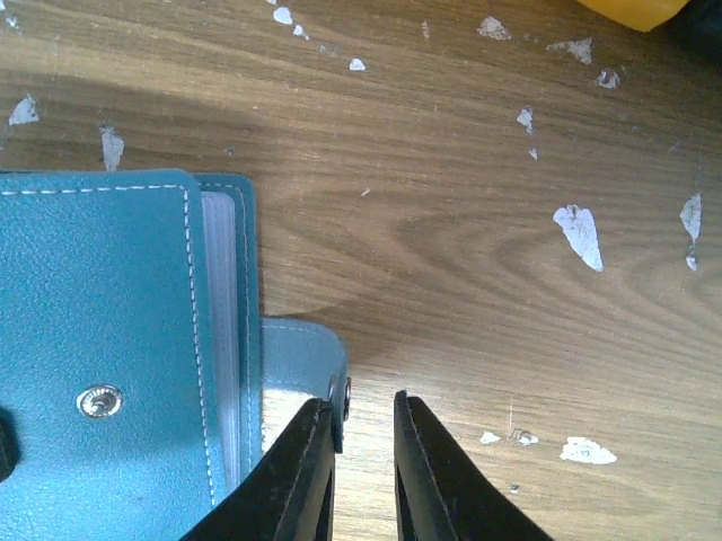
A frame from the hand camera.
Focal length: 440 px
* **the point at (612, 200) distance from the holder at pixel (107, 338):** 13.7 cm.
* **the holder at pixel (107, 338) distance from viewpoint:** 9.5 cm.
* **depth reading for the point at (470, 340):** 13.4 cm.
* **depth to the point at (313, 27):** 11.8 cm.
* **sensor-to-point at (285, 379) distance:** 13.1 cm.
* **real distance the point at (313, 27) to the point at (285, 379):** 9.9 cm.
